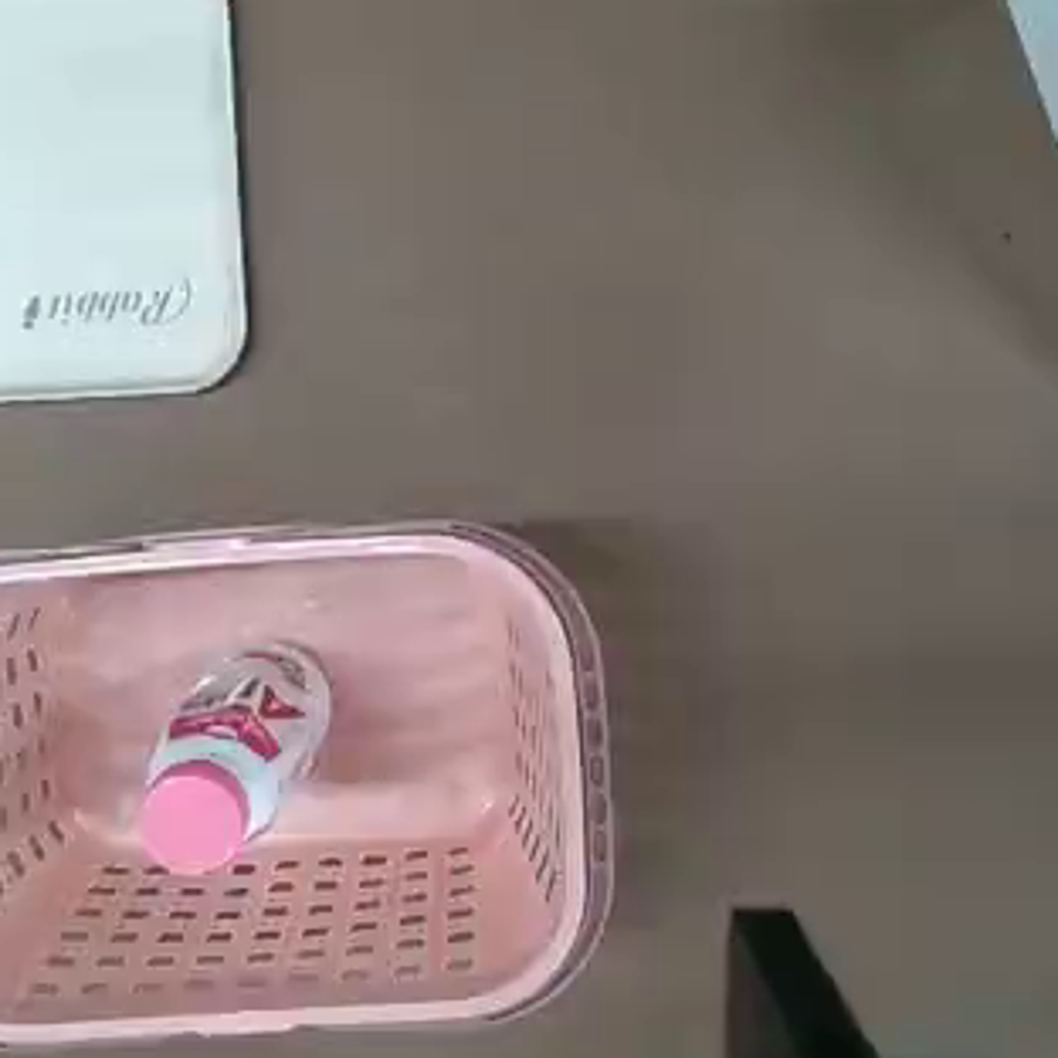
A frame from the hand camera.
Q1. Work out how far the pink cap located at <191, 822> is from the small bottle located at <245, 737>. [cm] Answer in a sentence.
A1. The pink cap located at <191, 822> and the small bottle located at <245, 737> are 4.9 centimetres apart.

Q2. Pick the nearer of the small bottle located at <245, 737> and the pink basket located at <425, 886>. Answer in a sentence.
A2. Of the two, the small bottle located at <245, 737> and the pink basket located at <425, 886>, the one nearest the camera is the small bottle.

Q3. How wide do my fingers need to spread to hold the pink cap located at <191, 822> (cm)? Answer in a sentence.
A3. The estimated width of the pink cap located at <191, 822> is 3.8 centimetres.

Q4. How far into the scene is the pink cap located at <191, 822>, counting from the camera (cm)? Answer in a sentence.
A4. The pink cap located at <191, 822> sits 47.4 centimetres from the camera.

